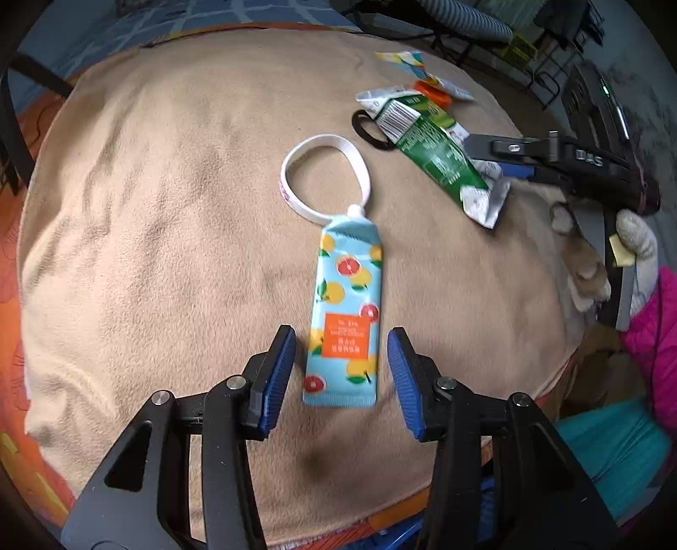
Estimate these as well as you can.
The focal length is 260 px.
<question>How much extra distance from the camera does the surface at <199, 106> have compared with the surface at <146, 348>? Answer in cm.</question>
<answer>5.8 centimeters</answer>
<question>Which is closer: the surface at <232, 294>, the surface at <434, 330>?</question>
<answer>the surface at <232, 294></answer>
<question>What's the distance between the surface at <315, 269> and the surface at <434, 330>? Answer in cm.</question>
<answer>8.2 centimeters</answer>
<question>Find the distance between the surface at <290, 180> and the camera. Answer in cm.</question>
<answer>16.0 centimeters</answer>
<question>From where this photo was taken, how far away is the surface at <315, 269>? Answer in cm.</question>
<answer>14.4 centimeters</answer>
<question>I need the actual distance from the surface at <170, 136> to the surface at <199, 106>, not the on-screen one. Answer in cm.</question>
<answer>4.0 centimeters</answer>
